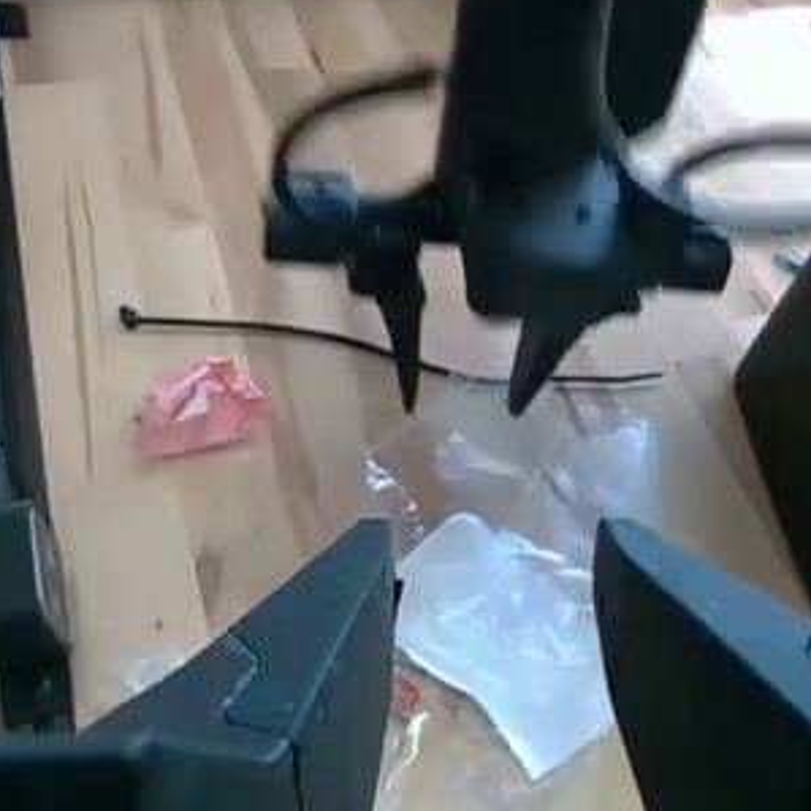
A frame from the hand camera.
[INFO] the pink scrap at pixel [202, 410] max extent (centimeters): 5.7
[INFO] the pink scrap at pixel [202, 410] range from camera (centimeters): 40.3
